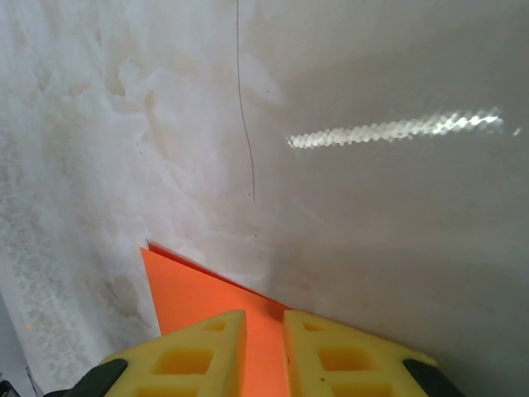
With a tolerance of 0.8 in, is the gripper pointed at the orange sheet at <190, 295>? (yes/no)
No
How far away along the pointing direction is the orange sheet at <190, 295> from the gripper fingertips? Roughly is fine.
Around 0.03 m
